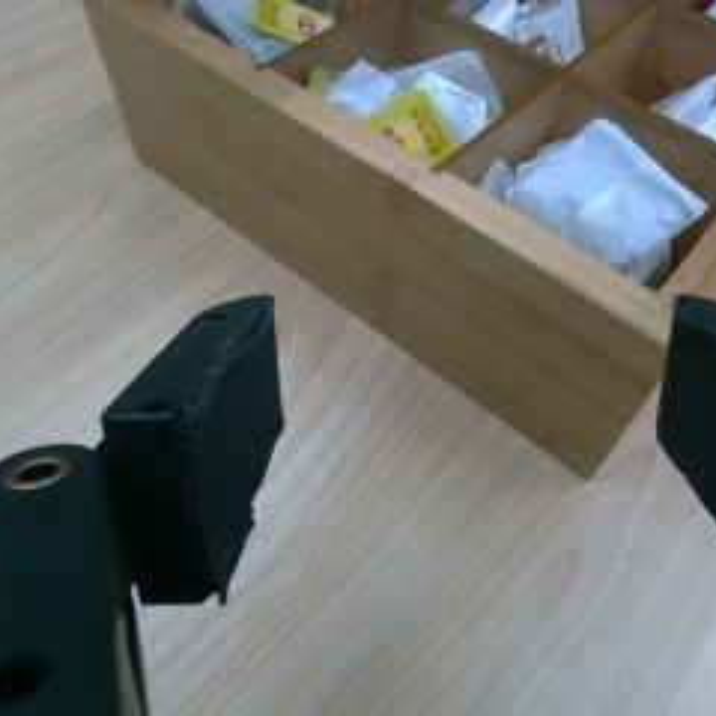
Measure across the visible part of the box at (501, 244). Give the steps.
Physical span ≈ 12.8 cm
Opposite edges: (501, 40), (501, 416)
Span in the image = 416 - 40 = 376 px
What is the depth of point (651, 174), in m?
0.182
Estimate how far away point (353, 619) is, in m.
0.182
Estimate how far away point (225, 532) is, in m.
0.081
